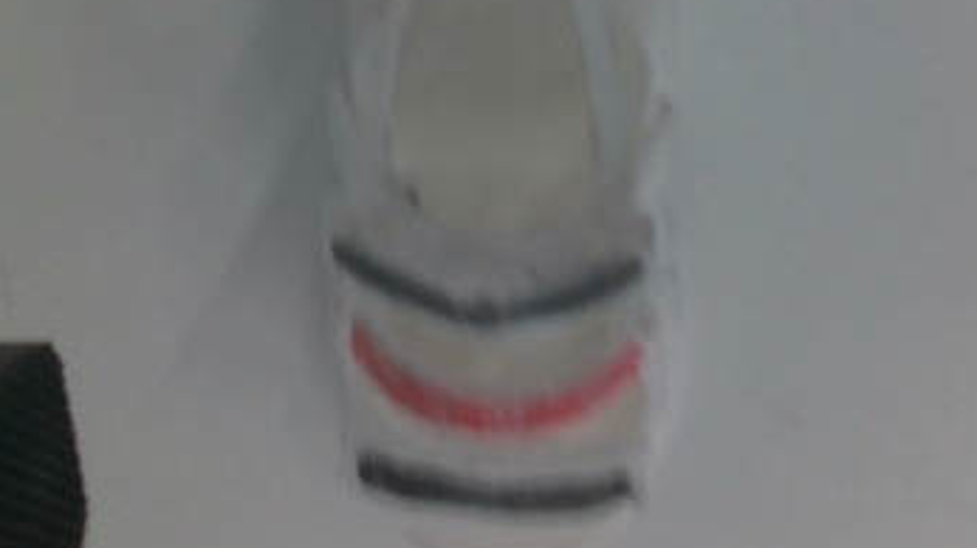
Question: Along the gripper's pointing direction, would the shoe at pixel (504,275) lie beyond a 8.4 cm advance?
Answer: No

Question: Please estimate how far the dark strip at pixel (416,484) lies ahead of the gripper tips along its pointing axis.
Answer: 0.059 m

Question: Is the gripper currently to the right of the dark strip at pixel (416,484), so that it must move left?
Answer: Yes

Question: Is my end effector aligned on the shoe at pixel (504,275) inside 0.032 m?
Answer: Yes

